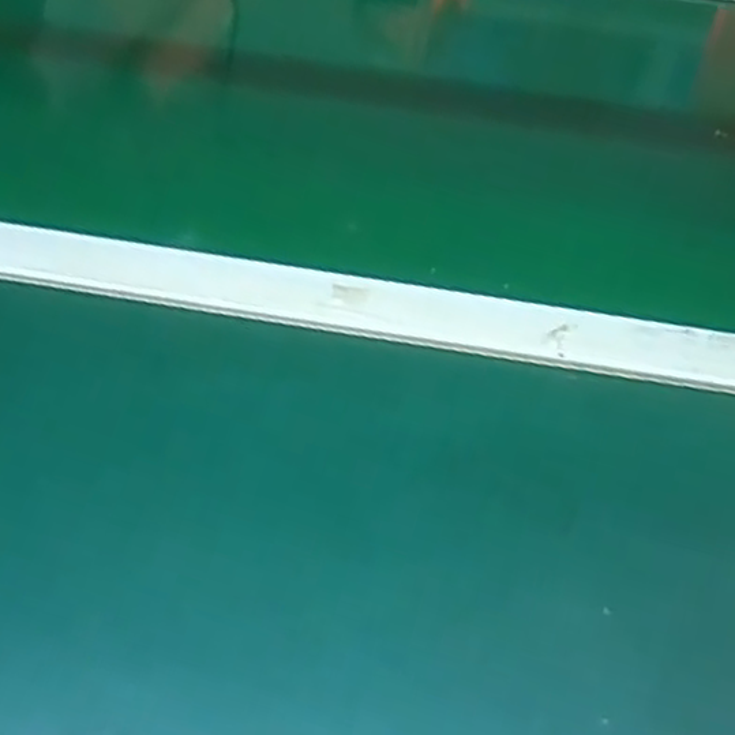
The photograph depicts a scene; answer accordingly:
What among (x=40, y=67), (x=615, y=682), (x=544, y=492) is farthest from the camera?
(x=40, y=67)

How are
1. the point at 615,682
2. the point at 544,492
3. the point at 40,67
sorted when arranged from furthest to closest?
1. the point at 40,67
2. the point at 544,492
3. the point at 615,682

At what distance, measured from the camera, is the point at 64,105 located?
0.937 m

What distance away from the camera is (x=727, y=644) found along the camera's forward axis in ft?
1.561

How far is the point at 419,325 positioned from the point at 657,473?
16.3 cm

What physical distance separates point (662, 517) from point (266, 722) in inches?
8.78

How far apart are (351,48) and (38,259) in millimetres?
605

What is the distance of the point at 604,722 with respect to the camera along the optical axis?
45.3cm

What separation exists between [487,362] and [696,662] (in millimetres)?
193

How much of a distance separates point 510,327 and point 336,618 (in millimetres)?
202

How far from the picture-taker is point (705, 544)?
503 millimetres

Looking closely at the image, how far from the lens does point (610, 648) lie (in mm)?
474

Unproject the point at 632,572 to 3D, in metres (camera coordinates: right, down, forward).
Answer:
(0.135, 0.104, 0.496)

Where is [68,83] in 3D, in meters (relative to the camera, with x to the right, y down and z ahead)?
(-0.289, -0.277, 0.946)

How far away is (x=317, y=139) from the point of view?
901 millimetres

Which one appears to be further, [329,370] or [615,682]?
[329,370]

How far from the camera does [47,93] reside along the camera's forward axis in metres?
0.935

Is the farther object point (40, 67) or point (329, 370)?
point (40, 67)

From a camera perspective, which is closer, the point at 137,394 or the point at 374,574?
the point at 374,574

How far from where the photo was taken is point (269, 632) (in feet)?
1.592

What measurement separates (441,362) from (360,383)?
0.048 m

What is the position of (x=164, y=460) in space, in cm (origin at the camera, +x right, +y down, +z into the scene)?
(-11.0, 4.9, 54.1)

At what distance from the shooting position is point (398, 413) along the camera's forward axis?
546mm
